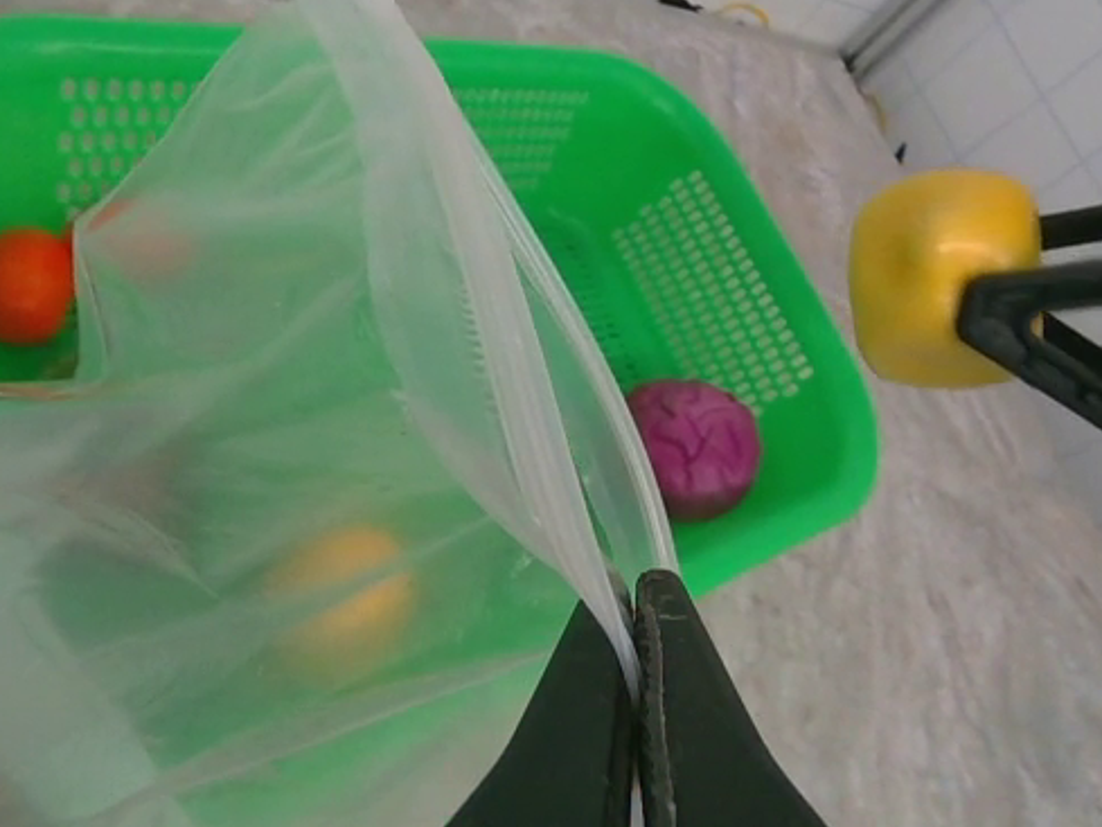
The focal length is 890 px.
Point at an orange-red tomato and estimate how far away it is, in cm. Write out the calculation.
Location: (25, 267)
Opposite edges: (22, 228), (22, 343)
Span in pixels = 343 − 228 = 115 px
Real span ≈ 4.1 cm
Distance from the camera = focal length × real span ÷ span in pixels = 890 × 4.1 ÷ 115 = 31.7 cm
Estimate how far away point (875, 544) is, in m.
0.537
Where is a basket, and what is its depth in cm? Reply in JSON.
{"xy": [30, 113], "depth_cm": 30.2}
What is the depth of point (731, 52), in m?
0.751
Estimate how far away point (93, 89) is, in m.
0.312
